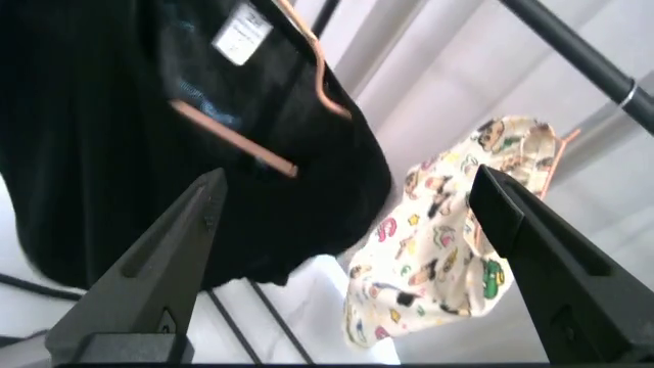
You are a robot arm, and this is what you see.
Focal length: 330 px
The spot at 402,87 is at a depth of 1054 mm.
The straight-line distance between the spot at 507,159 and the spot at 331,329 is 1002 mm.
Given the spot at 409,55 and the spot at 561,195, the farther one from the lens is the spot at 409,55.
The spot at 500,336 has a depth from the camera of 1043 mm.
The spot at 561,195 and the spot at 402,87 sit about 540 mm from each other.
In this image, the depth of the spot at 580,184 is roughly 783 mm.
